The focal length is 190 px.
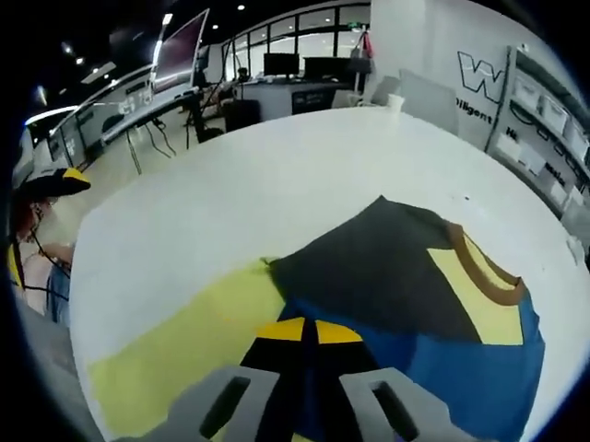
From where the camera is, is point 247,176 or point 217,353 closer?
point 217,353

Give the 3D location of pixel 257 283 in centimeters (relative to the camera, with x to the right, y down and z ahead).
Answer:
(-3.8, 4.1, 14.7)

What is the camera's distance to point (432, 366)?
0.302 feet

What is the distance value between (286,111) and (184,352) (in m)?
2.12

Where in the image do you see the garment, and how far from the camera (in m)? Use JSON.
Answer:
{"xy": [406, 276], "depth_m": 0.147}

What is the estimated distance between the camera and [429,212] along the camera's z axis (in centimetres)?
20.4

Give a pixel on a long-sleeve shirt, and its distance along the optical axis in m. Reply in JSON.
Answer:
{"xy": [175, 354], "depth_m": 0.099}

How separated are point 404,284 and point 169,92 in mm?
581

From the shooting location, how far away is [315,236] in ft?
0.60

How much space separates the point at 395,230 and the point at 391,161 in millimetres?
178

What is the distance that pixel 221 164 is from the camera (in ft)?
0.94

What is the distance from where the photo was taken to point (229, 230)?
7.35 inches

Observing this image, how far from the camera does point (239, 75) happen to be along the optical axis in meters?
3.29

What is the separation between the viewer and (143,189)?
0.25 m

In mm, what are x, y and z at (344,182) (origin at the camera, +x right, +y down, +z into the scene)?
(50, -63, 246)

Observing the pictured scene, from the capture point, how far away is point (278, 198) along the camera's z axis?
0.727 feet

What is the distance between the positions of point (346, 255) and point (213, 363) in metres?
0.13

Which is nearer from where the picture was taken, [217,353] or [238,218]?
[217,353]

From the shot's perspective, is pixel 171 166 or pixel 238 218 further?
pixel 171 166
